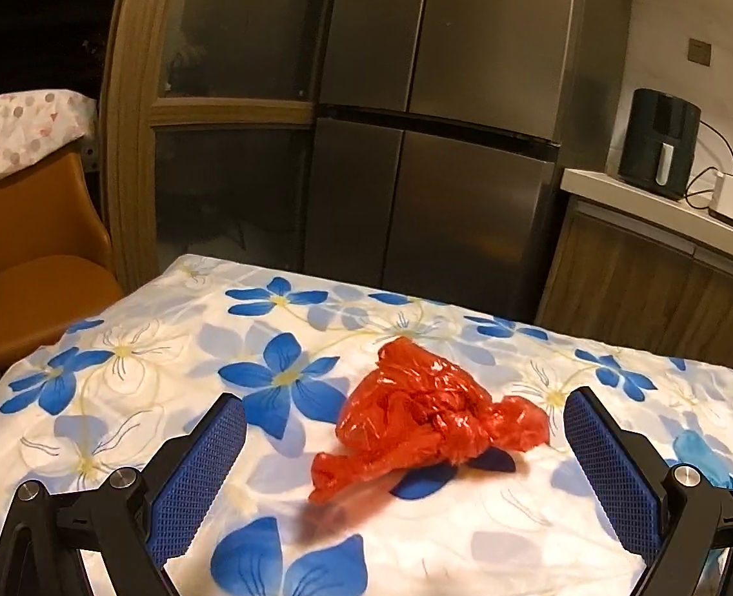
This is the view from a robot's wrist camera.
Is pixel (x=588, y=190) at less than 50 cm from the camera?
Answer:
No.
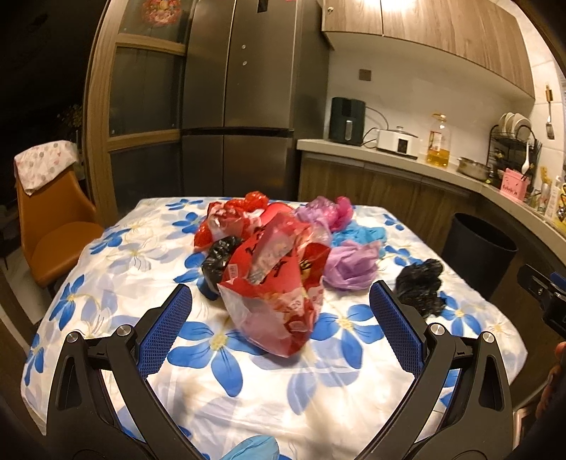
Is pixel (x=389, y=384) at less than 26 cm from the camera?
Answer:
Yes.
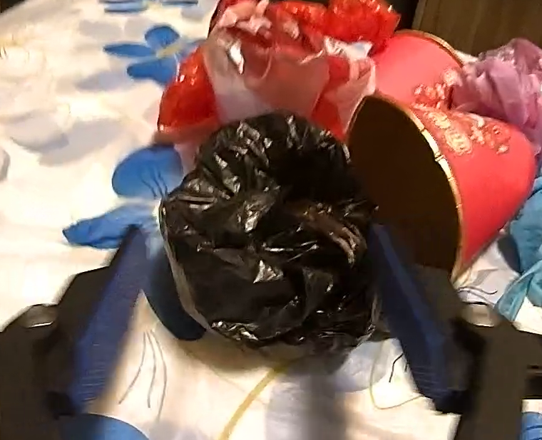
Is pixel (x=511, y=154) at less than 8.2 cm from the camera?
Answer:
No.
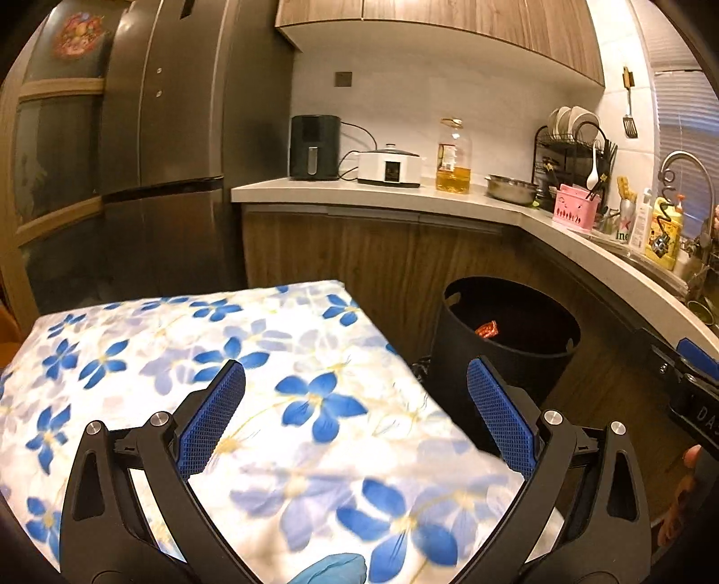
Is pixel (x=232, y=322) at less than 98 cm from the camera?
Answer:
Yes.
